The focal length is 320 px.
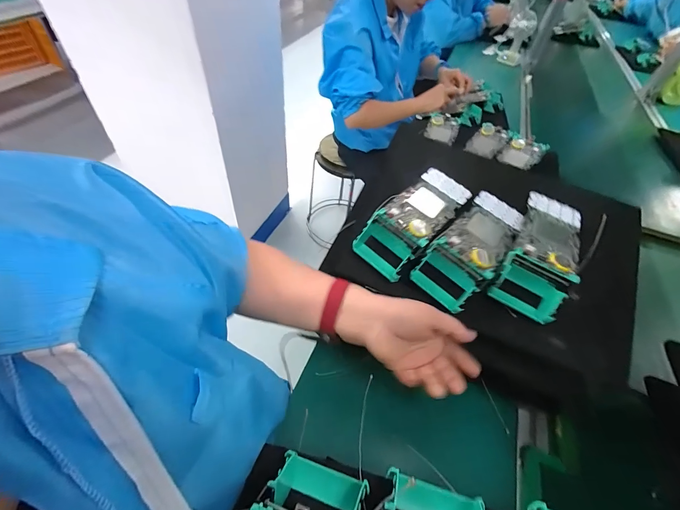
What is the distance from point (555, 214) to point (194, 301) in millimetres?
434

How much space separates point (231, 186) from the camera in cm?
150.5

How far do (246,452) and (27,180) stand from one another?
0.798 ft

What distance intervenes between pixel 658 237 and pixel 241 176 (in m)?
1.439

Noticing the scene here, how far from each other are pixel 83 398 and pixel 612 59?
2.315m

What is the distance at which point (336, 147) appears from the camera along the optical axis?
4.279ft

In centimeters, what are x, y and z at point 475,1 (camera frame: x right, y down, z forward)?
(73.2, -136.3, 169.8)

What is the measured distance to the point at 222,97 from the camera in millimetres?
1264

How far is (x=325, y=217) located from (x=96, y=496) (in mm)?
1532

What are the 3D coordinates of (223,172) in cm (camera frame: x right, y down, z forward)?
(-52.3, -37.0, 141.4)

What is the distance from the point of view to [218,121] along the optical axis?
1.310 m

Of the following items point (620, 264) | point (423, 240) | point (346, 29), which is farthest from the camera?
point (346, 29)

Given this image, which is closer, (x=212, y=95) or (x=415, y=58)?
(x=415, y=58)

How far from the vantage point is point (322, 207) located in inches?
66.02

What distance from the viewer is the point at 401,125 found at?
104.1cm

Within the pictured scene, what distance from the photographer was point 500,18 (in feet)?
5.092

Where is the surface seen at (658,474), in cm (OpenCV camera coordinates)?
(37.8, 26.1, 37.5)

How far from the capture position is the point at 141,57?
119.3 centimetres

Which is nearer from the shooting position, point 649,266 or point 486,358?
point 486,358

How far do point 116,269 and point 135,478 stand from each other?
0.124 m

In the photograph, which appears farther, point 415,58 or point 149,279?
point 415,58

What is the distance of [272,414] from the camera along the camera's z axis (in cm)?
32.0

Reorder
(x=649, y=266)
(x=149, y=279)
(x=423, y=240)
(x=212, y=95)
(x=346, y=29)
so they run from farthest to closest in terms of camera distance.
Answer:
1. (x=212, y=95)
2. (x=346, y=29)
3. (x=649, y=266)
4. (x=423, y=240)
5. (x=149, y=279)
